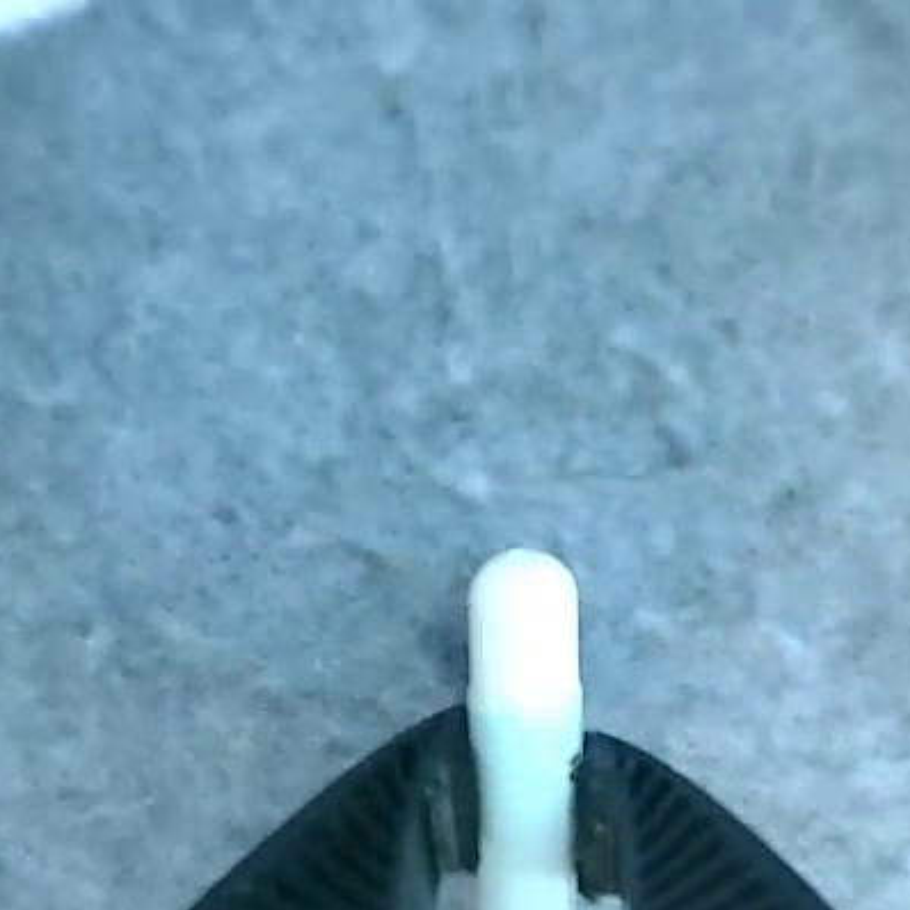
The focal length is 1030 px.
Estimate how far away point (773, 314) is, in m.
0.122
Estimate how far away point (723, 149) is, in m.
0.115
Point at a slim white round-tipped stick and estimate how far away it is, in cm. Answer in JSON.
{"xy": [520, 655], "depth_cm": 11.9}
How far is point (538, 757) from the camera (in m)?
0.121
